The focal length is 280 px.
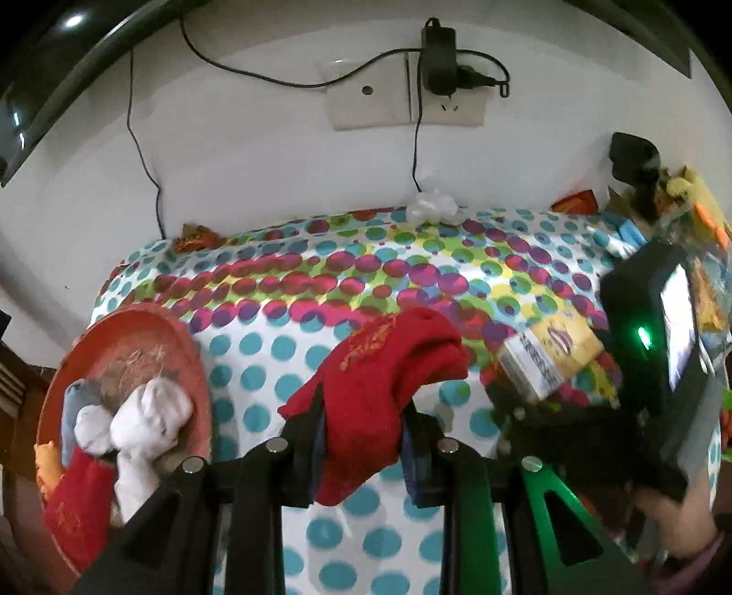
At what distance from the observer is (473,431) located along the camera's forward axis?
0.566 feet

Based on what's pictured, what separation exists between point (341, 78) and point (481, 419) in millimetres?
323

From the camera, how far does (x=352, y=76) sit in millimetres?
201

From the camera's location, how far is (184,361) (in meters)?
0.231

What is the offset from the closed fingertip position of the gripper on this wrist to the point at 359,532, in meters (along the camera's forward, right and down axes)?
(0.010, -0.001, 0.103)

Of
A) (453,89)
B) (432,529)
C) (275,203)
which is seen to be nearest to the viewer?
(432,529)

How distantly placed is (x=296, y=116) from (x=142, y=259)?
293 mm

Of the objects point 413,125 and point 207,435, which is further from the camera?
point 413,125

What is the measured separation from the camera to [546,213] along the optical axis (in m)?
0.310

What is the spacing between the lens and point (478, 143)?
10.20 inches

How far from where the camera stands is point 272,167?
28.6cm

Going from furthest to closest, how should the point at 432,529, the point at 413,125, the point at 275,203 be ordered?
1. the point at 275,203
2. the point at 413,125
3. the point at 432,529

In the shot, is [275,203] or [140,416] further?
[275,203]

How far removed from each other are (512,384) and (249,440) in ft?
0.649

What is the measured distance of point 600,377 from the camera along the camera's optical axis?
0.174 m

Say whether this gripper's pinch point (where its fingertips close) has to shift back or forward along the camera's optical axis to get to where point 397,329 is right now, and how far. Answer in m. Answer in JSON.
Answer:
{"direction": "back", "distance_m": 0.027}

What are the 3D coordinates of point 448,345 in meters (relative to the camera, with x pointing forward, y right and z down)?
(0.103, 0.033, 0.011)

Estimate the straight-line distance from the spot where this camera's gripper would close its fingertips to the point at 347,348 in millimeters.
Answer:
33

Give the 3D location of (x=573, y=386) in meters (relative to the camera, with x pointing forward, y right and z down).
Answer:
(0.176, 0.173, 0.057)

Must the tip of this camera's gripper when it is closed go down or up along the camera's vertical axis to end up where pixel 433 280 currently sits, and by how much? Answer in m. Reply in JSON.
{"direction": "up", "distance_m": 0.068}

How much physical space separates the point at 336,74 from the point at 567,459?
13.71 inches

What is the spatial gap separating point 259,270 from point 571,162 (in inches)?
16.76

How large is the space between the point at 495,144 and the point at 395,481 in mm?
349

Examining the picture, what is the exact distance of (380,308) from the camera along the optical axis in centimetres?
24.6

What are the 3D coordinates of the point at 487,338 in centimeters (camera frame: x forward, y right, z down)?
(21.5, 10.4, 1.9)

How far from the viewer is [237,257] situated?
0.316 meters

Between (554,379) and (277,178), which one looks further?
(277,178)
